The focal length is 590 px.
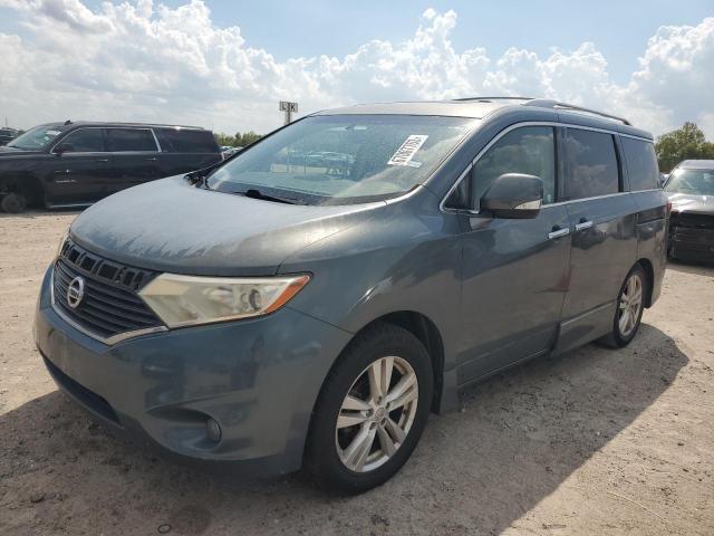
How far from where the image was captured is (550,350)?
384 centimetres

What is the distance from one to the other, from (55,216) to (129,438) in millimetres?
9453

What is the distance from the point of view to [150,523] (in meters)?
2.40

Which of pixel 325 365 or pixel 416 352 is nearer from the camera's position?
pixel 325 365

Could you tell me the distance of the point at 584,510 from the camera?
107 inches

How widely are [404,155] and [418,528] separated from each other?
1780 millimetres

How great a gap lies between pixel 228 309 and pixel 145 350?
0.34m

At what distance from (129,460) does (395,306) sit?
1.48m

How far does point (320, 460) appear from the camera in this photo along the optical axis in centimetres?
242

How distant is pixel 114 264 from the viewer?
2414mm

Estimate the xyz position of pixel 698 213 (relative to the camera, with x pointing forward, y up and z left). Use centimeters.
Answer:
(891, 82, -516)

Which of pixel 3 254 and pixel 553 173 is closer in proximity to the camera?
pixel 553 173

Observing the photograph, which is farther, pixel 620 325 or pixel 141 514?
pixel 620 325

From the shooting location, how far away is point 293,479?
274 cm

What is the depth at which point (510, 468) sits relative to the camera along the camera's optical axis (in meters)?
3.01

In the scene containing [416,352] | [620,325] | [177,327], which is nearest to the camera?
[177,327]

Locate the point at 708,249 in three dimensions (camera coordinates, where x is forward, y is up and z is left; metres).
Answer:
(8.81, 0.27, -5.25)

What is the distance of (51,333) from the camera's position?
2602mm

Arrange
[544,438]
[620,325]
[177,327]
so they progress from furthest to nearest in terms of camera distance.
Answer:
[620,325] → [544,438] → [177,327]

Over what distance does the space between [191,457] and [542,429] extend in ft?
7.00

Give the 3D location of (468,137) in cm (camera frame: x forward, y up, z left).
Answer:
(307, 68, -58)

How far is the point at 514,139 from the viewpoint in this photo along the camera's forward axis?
3359 mm

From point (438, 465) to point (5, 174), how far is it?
34.3 feet
